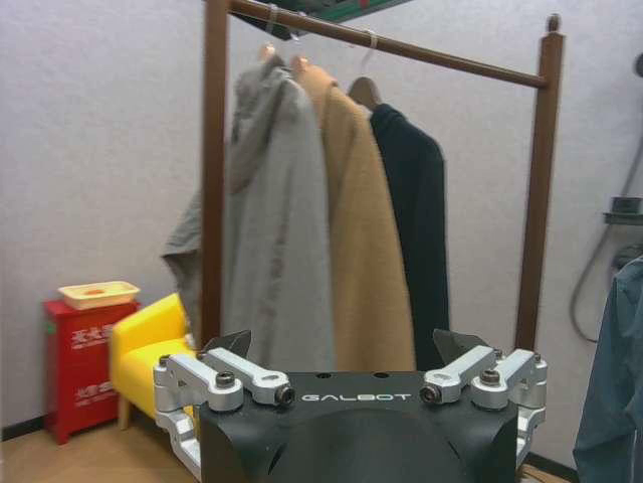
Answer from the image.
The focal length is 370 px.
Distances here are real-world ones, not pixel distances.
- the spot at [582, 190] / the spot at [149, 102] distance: 193.1 cm.
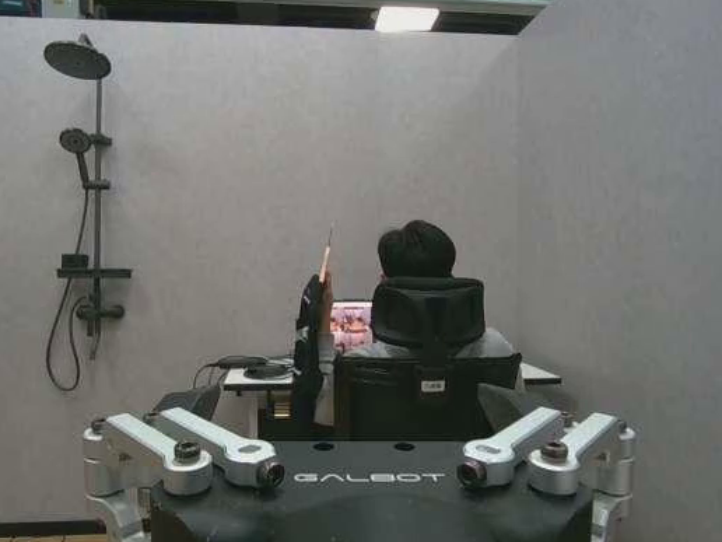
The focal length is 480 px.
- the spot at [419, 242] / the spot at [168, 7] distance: 338.3 cm.
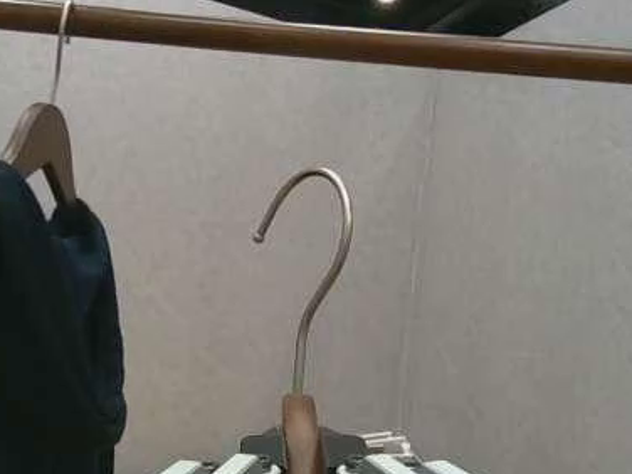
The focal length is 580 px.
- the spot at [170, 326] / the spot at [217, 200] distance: 22.0 cm.
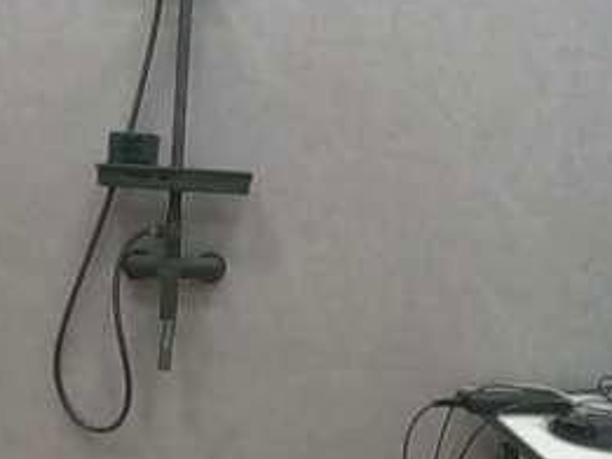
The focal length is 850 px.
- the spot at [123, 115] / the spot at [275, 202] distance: 31.7 cm.
